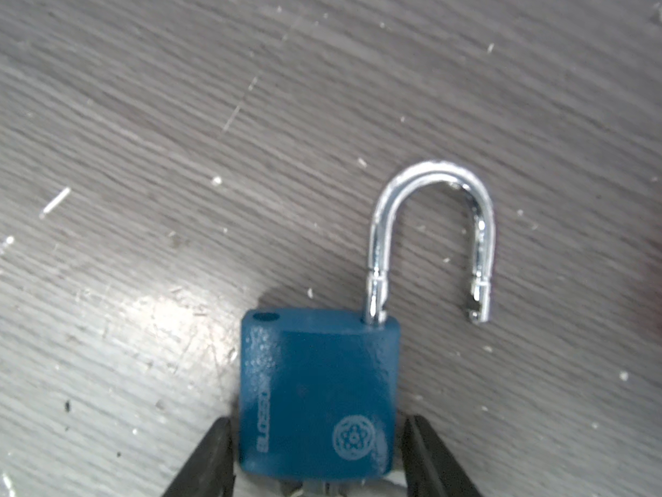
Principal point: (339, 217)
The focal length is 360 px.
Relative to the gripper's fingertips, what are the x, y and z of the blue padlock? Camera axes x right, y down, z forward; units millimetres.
(1, -15, -12)

